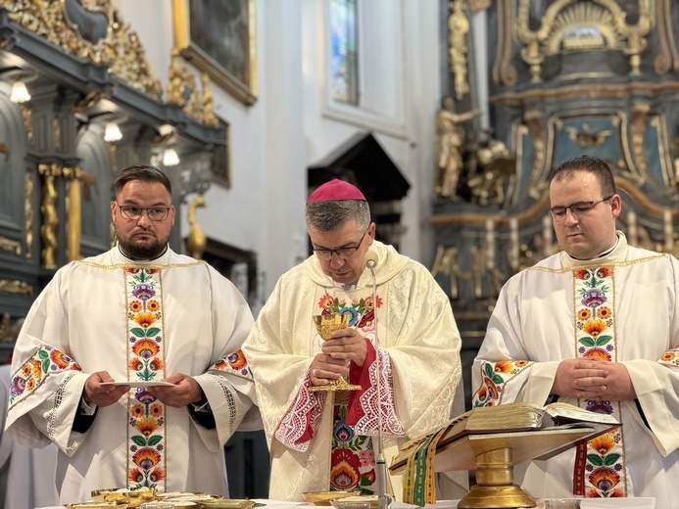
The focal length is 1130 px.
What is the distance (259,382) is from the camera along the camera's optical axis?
13.7ft

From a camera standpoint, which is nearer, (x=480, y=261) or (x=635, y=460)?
(x=635, y=460)

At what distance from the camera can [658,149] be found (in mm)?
17094

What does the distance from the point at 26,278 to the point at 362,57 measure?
11.2m

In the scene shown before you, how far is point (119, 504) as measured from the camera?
11.1 feet

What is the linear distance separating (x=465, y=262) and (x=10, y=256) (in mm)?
10498

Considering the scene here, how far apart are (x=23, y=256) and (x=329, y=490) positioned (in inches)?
150

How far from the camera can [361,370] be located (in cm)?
397

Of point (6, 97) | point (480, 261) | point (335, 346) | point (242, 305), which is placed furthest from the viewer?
point (480, 261)

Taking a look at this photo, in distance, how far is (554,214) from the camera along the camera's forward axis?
411 centimetres

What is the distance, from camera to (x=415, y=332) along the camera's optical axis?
4215 mm

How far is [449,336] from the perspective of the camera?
4.18 m

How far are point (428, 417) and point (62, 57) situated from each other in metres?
4.17

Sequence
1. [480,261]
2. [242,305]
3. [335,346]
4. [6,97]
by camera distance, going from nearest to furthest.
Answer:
[335,346] < [242,305] < [6,97] < [480,261]

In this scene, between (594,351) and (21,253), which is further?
(21,253)

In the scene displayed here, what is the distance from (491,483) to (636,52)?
1518 cm

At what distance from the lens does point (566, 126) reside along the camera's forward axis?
57.1 feet

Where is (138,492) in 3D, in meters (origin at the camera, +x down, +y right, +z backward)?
(0.74, -0.62, -3.50)

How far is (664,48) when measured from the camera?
57.3ft

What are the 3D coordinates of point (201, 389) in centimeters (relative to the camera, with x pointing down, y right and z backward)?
(51, -52, -427)

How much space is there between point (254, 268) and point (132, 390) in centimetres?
835

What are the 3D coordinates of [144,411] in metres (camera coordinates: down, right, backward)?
(0.61, -0.75, -4.38)
